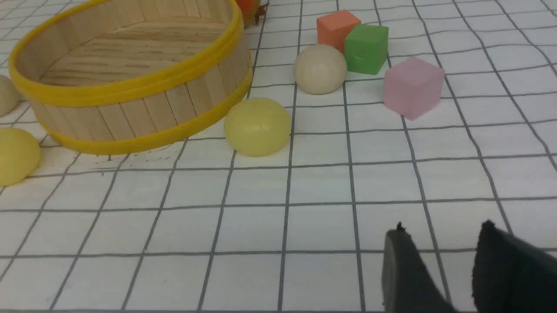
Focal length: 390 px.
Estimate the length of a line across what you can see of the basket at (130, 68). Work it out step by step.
Real span ≈ 21.6 cm
Edges: (11, 77), (251, 77)
Span in the image = 251 - 11 = 240 px
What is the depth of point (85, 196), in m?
0.323
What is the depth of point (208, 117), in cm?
36.1
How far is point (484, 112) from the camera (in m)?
0.326
